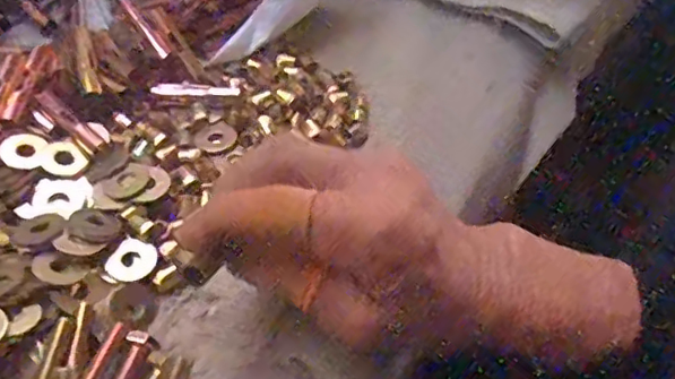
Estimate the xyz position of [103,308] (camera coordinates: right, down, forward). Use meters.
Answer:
(-0.096, 0.049, 0.271)

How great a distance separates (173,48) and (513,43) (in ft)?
0.619

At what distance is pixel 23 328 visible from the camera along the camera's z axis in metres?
0.253

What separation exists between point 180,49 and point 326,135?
0.306 ft

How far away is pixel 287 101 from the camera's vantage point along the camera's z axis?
34.5 cm

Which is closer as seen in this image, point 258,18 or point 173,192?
point 173,192

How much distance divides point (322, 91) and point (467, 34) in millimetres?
93

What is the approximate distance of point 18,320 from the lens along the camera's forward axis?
10.01 inches

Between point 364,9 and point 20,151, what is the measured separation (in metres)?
0.209

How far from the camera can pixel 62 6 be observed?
371 mm

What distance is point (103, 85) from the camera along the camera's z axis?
1.083 feet

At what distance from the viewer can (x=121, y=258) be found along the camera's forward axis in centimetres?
28.3

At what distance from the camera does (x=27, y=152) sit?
0.300 metres

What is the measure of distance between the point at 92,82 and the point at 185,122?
0.049m

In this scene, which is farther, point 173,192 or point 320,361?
point 173,192

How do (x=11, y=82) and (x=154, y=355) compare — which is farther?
(x=11, y=82)

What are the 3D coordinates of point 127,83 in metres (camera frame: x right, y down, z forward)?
(-0.107, -0.054, 0.335)

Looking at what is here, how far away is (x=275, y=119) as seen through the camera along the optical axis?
339 mm

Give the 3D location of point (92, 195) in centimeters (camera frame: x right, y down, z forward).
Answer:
(-11.0, 0.2, 29.7)

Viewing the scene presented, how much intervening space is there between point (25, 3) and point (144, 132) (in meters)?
0.116

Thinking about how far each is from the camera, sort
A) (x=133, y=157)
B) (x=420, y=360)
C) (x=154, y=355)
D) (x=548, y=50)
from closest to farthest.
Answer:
(x=154, y=355) → (x=420, y=360) → (x=133, y=157) → (x=548, y=50)

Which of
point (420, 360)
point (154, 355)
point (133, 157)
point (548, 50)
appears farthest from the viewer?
point (548, 50)

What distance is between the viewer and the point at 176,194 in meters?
0.303
